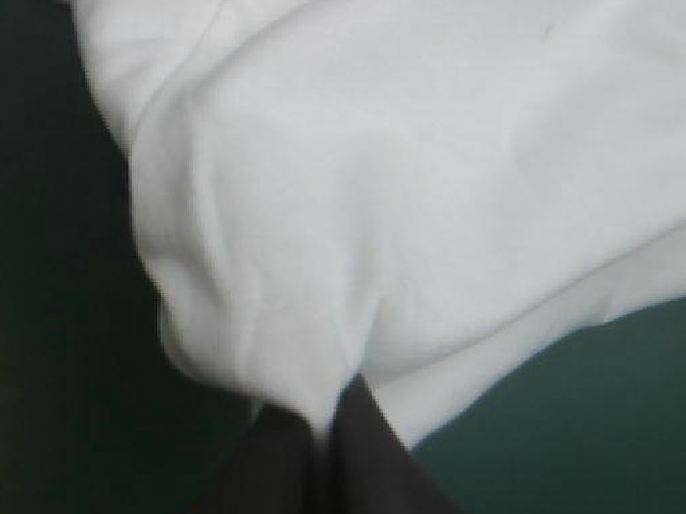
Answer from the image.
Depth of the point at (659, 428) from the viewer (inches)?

9.1 inches.

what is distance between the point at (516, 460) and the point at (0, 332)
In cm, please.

16.5 centimeters.

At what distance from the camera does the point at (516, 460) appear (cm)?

22.0 centimeters.

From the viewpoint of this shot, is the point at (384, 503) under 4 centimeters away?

No.

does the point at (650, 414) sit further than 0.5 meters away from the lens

No.

